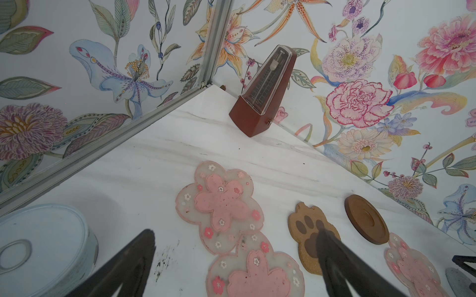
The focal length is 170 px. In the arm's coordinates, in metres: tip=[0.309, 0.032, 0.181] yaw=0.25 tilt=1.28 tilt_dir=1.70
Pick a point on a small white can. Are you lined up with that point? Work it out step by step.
Small white can: at (43, 247)
Where the gripper would land, going straight down: (184, 287)
Offset right in the picture ≈ -0.132 m
Offset up in the picture ≈ 0.014 m
Picture right, in the arm's axes = (cos(yaw), sin(yaw)) = (cos(0.25), sin(0.25)) = (0.969, 0.247)
Picture up, in the arm's axes = (-sin(yaw), cos(yaw)) = (-0.247, 0.969)
Move = offset right × picture right + offset up × picture up = -0.132 × (0.969, 0.247) + 0.014 × (-0.247, 0.969) = (-0.131, -0.019) m
Target = tip + move = (0.309, 0.032) + (-0.131, -0.019) = (0.178, 0.013) m
Length of the move = √((-0.131)² + (-0.019)²) = 0.132 m
Lined up (within 0.02 m)? 0.132 ≥ 0.02, so no
